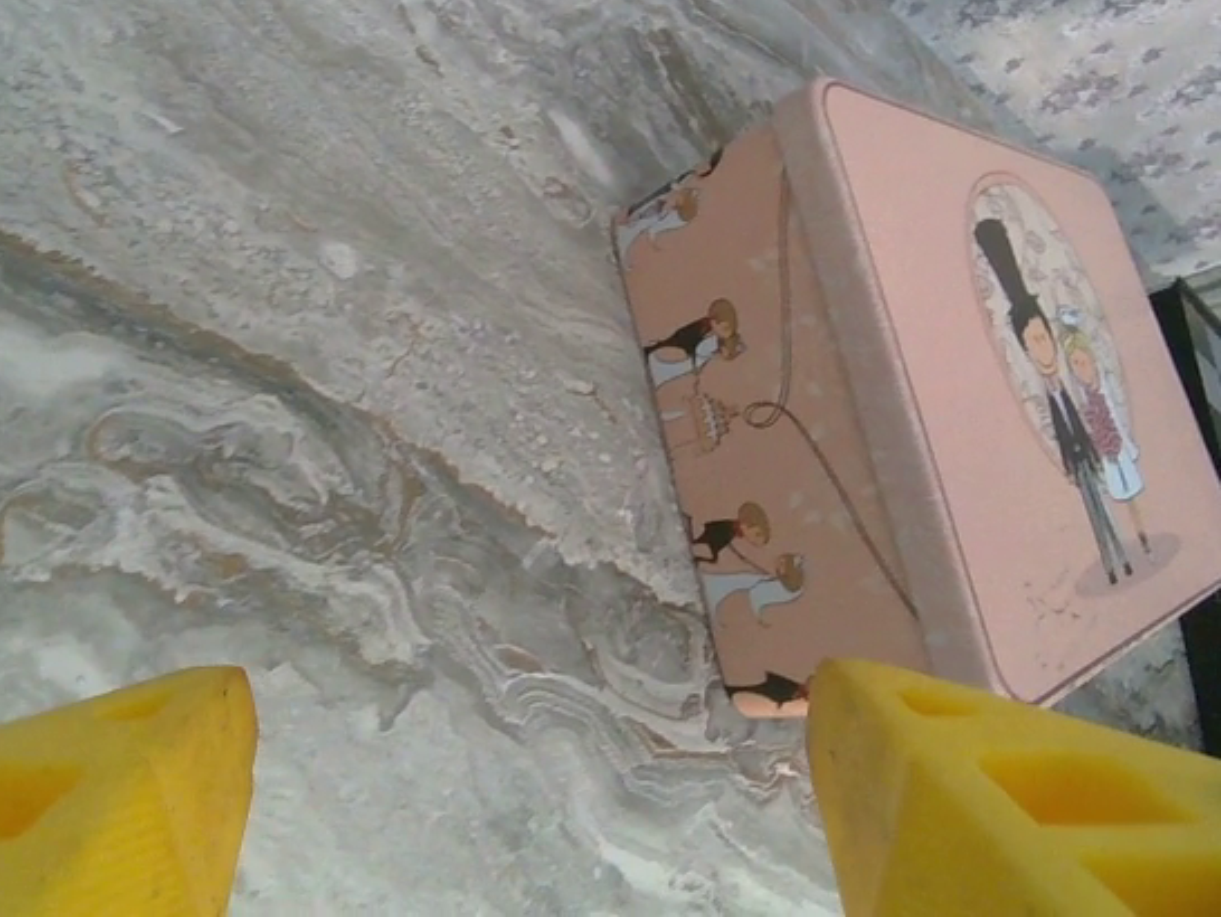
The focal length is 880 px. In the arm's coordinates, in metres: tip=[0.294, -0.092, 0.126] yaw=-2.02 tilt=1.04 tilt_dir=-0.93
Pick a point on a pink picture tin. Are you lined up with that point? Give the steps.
Pink picture tin: at (940, 464)
Where the gripper would land if lowered vertically: (177, 739)
Error right in the image ≈ 0.153 m
Error up in the image ≈ 0.067 m
Image right, in the arm's axes = (cos(yaw), sin(yaw)) = (cos(-2.02), sin(-2.02)) = (-0.434, -0.901)
Image up, in the arm's axes = (-sin(yaw), cos(yaw)) = (0.901, -0.434)
Move = error right × image right + error up × image up = 0.153 × (-0.434, -0.901) + 0.067 × (0.901, -0.434) = (-0.006, -0.167) m
New position = tip + move = (0.294, -0.092) + (-0.006, -0.167) = (0.288, -0.259) m
Length of the move = √((-0.006)² + (-0.167)²) = 0.167 m
Lined up (within 0.02 m)? 0.167 ≥ 0.02, so no
